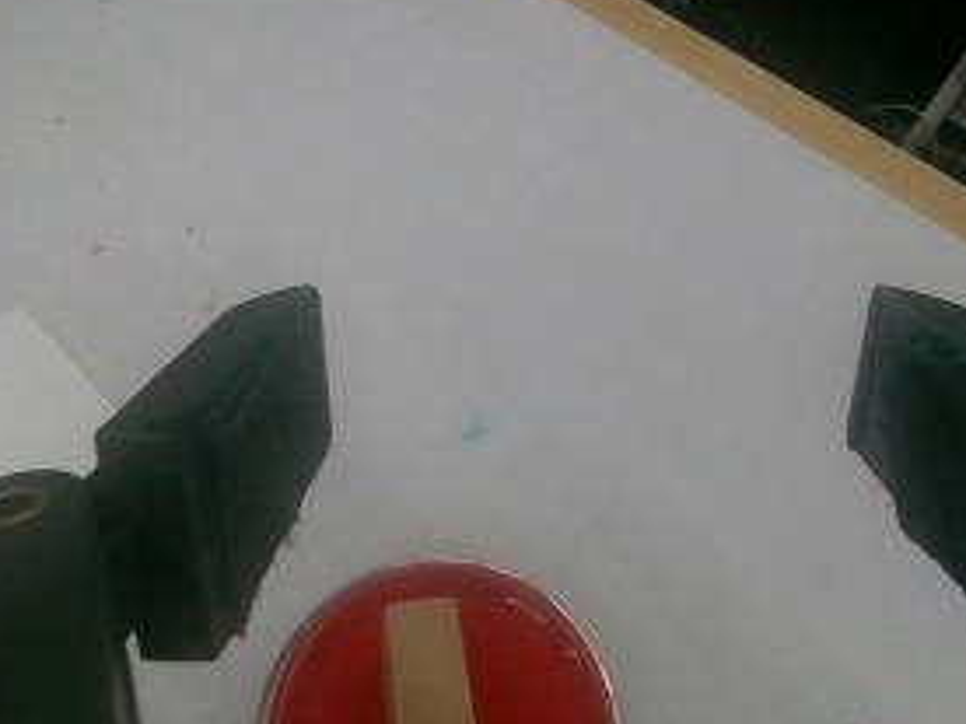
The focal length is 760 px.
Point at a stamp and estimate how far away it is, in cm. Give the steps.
Position in the image: (425, 666)
Edges: (386, 664), (467, 664)
Size in pixels = 467 - 386 = 81 px
Actual size ≈ 1.6 cm
Distance = focal length × actual size / size in pixels = 760 × 1.6 / 81 = 15.0 cm
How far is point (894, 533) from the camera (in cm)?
24.4
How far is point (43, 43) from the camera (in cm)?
31.8
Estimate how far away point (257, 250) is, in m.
0.264
